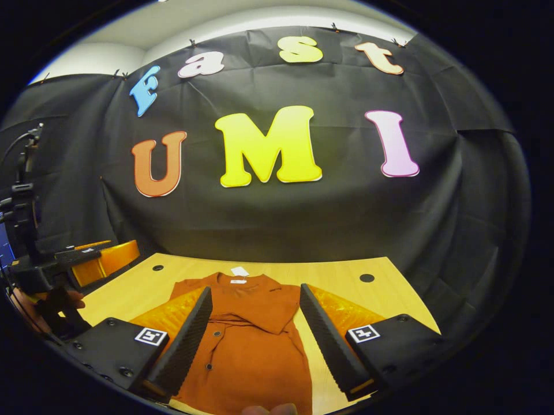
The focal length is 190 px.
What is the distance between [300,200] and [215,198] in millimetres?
311

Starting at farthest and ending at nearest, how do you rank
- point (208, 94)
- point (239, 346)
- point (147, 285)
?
point (208, 94) → point (147, 285) → point (239, 346)

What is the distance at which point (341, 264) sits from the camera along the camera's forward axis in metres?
0.624

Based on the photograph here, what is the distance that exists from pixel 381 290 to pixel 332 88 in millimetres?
814

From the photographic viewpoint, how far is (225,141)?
2.034 feet

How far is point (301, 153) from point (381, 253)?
0.529 meters

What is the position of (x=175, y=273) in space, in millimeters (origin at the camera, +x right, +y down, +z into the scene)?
(-381, 286, 581)

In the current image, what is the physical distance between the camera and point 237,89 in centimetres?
59.4

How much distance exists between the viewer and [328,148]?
0.589 meters

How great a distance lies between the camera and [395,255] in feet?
2.051

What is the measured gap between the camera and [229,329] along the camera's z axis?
1.072 ft

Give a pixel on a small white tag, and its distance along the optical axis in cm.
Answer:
(238,271), 62.2 cm

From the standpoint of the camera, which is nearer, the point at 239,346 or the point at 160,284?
the point at 239,346

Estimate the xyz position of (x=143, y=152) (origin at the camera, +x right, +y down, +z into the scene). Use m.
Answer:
(-0.605, -0.300, 0.656)

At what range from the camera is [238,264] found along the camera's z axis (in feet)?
2.216

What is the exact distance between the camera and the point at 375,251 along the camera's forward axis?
0.635 meters

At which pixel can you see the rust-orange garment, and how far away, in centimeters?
(244, 340), 29.5 centimeters

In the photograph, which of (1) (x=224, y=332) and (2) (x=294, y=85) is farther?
(2) (x=294, y=85)

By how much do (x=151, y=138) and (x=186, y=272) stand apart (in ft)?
2.265

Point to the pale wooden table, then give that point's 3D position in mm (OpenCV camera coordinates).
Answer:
[346, 271], at (245, 244, 571)
